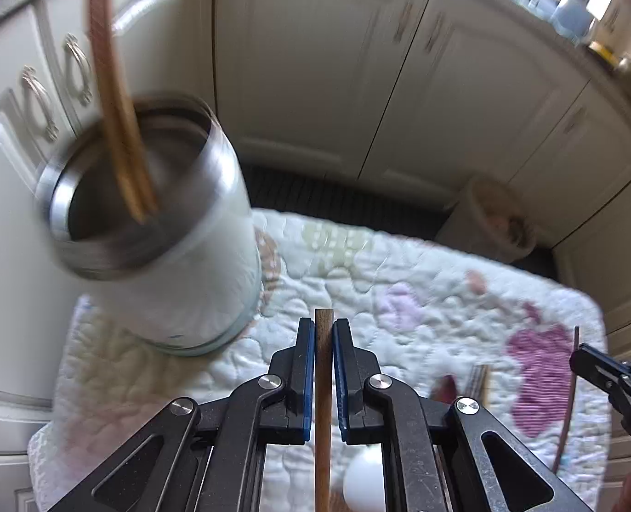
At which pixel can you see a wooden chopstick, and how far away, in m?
(323, 420), 0.110 m

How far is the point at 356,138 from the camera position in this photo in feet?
2.386

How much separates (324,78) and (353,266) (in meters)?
0.570

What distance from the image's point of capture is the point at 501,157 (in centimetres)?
65.0

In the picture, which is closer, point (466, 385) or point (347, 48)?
point (466, 385)

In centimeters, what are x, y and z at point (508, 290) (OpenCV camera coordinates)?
(18.2, 3.2, 22.1)

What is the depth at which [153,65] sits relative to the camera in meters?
0.358

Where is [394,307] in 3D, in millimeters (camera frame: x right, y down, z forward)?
(57, 37, 197)

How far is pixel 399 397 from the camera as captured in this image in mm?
71

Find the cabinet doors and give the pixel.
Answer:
[325, 75]

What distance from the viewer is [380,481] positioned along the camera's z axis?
0.139 meters

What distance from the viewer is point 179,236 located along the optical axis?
7.7 centimetres

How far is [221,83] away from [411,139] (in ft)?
1.735

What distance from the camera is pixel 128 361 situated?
5.98 inches

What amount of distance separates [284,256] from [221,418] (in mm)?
146

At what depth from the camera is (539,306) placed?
0.709 ft

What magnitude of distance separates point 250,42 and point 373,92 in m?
0.318

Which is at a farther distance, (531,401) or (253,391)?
(531,401)
